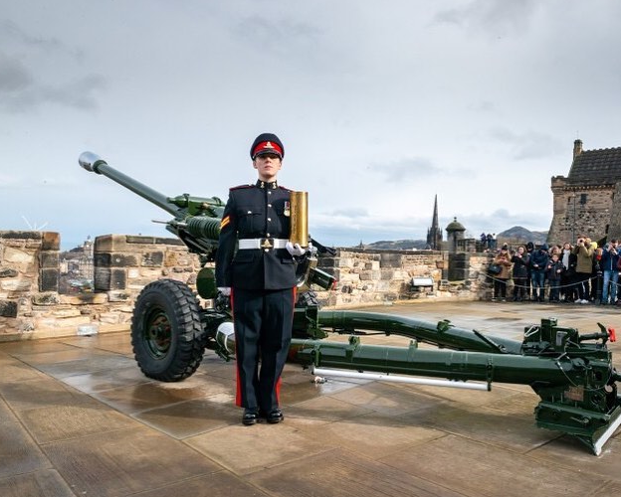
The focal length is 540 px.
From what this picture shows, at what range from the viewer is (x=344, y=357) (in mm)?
3270

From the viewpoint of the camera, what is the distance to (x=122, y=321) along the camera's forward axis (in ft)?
23.6

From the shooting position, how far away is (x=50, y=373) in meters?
4.50

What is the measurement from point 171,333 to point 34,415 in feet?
3.56

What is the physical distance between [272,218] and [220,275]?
472 millimetres

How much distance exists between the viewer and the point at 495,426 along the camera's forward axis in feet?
10.4

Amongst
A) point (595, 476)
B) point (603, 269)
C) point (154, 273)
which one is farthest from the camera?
point (603, 269)

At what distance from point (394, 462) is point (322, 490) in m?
0.47

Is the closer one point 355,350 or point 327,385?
point 355,350

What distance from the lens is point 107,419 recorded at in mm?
3205

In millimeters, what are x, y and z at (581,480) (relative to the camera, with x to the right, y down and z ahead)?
(1209, 1036, 2410)

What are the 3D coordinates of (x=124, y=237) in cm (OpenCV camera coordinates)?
(-248, -15, 719)

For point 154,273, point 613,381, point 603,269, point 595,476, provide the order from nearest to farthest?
point 595,476 → point 613,381 → point 154,273 → point 603,269

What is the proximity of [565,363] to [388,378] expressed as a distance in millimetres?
960

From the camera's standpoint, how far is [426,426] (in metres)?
3.17

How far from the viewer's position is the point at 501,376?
2.97 m

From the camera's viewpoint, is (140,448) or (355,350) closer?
(140,448)

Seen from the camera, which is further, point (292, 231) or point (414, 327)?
point (414, 327)

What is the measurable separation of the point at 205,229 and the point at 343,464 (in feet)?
8.87

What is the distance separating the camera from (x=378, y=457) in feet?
8.70

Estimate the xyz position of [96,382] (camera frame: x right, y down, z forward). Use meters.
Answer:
(-1.66, 1.04, 4.18)

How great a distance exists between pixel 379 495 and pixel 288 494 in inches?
14.9

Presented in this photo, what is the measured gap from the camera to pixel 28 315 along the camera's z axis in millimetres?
6408
